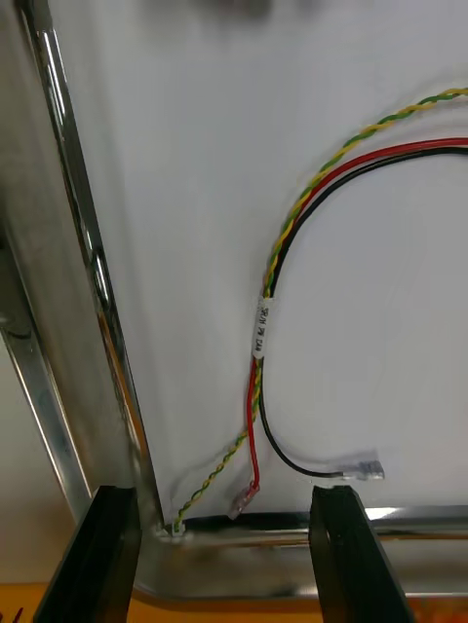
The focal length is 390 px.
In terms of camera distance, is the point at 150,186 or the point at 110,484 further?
the point at 110,484

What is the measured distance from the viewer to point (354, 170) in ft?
0.377

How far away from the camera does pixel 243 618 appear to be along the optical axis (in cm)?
18.4

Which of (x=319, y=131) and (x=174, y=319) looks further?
(x=174, y=319)

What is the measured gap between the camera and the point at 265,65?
10.5 cm

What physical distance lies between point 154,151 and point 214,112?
2.1 centimetres

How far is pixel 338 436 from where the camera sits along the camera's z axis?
6.19 inches

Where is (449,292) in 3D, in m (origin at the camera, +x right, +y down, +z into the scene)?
(0.076, -0.006, 0.130)

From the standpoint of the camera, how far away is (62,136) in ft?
0.359

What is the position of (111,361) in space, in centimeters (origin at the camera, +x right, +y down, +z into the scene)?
(-4.1, 1.8, 13.8)

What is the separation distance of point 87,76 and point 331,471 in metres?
0.170

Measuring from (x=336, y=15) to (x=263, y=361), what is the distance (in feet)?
0.350

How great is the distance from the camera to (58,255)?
0.112 m

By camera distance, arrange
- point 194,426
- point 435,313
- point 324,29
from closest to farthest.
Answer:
1. point 324,29
2. point 435,313
3. point 194,426

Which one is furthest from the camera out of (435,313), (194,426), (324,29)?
(194,426)

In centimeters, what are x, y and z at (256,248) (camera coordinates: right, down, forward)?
(1.0, -2.0, 12.6)

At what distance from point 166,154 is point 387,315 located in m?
0.091

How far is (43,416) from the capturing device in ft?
0.394

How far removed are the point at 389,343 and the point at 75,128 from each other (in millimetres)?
125

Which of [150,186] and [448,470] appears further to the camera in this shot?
[448,470]

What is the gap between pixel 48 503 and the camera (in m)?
0.185

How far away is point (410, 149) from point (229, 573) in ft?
0.593

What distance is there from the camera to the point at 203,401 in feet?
0.500
